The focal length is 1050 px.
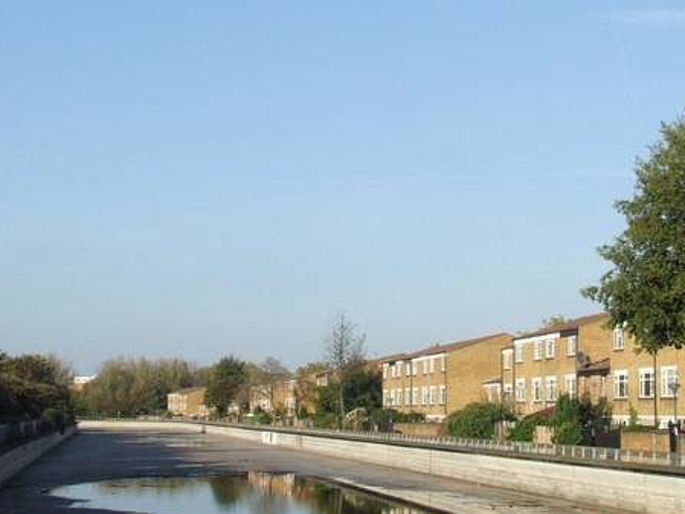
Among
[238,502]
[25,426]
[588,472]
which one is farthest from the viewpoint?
[25,426]

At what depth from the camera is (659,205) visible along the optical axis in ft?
162

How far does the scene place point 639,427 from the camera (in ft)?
190

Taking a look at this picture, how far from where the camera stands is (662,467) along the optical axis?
33.4m

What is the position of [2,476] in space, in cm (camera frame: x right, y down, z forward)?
(-1503, 971, 4708)

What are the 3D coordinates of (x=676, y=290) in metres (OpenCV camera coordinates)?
(15.28, 1.54, 47.45)

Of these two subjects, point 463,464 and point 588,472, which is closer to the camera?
point 588,472

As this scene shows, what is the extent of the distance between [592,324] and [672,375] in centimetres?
1419

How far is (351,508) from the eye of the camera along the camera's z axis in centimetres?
4096

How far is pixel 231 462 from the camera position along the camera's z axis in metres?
71.0

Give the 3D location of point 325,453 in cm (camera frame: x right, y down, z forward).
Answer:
(-125, 1483, 7936)

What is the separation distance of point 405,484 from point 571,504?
45.0 feet

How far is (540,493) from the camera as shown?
1563 inches

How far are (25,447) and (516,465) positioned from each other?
29.8m

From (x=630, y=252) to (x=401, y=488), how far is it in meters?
16.0

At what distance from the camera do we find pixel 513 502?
37.0 m

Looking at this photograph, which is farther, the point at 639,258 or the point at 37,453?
the point at 37,453

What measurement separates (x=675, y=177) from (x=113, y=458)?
1804 inches

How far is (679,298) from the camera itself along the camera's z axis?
48661 mm

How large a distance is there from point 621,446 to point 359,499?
16358 millimetres

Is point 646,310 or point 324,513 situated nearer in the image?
point 324,513

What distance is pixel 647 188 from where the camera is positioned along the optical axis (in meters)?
50.5

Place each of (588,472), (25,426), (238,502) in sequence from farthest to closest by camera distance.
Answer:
(25,426)
(238,502)
(588,472)
